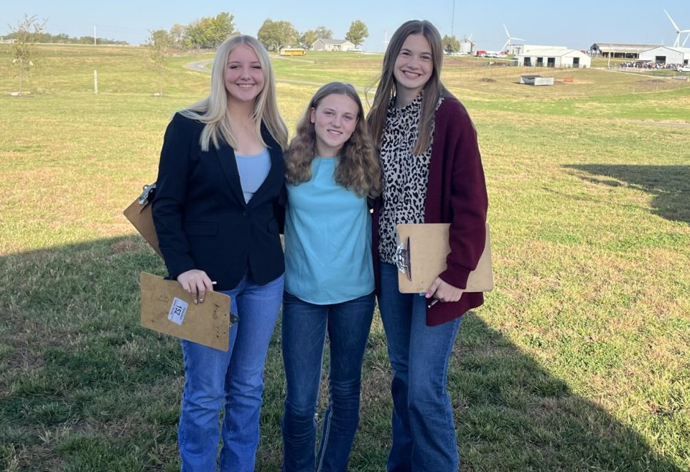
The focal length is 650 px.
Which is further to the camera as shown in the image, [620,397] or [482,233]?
[620,397]

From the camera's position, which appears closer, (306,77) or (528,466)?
(528,466)

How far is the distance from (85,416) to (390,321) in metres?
1.99

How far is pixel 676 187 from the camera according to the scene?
38.9 ft

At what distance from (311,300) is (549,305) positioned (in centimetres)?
359

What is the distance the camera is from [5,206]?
8.69 m

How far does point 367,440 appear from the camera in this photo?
3626 millimetres

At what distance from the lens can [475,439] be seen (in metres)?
3.66

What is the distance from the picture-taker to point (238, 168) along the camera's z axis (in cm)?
266

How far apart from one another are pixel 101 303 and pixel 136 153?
966 cm

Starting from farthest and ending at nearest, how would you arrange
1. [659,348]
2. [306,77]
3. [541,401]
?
[306,77] > [659,348] > [541,401]

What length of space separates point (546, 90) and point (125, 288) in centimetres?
5098

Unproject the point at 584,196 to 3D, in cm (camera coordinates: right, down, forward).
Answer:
(392, -64, 1094)

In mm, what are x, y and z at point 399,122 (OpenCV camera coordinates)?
(228, -479, 2761)

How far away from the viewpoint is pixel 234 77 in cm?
269

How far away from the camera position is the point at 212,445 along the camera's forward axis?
2.79 meters

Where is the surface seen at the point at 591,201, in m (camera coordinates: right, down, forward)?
(3.91, -0.55, 10.58)

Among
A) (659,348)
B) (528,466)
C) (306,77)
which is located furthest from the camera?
(306,77)

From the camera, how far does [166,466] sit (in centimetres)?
323

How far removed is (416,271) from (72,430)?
86.3 inches

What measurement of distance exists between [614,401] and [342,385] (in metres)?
2.05

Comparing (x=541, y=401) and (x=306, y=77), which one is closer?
(x=541, y=401)

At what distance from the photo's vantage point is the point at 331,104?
271 centimetres
